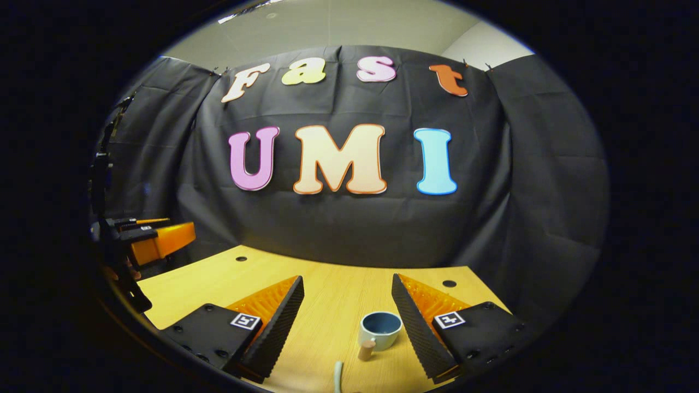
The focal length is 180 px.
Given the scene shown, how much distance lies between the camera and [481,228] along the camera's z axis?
630 mm

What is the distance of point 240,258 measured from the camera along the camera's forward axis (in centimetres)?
64.0

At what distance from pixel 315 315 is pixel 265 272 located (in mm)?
308

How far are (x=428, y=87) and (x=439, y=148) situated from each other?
0.411m

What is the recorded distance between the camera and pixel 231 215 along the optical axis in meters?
0.706

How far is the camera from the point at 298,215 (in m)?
0.693

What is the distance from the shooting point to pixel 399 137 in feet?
2.154

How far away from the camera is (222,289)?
38.0 centimetres

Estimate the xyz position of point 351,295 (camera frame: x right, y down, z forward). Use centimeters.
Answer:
(0.5, 33.8, 48.2)

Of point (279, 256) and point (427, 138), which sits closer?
point (427, 138)

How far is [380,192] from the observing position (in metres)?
0.657

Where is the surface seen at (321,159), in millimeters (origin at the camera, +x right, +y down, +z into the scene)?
(-114, -190, 677)

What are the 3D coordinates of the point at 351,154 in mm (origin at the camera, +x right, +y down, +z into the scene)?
(6, -210, 671)

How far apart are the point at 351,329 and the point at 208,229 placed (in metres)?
0.839

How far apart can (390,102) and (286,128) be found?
1.565 feet

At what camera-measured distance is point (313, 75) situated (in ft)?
2.128

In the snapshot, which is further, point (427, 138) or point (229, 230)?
point (229, 230)

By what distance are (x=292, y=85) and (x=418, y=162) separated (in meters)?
0.718

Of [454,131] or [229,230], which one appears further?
[229,230]

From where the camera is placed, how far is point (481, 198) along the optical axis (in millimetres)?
620

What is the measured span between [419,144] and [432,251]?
1.653 feet
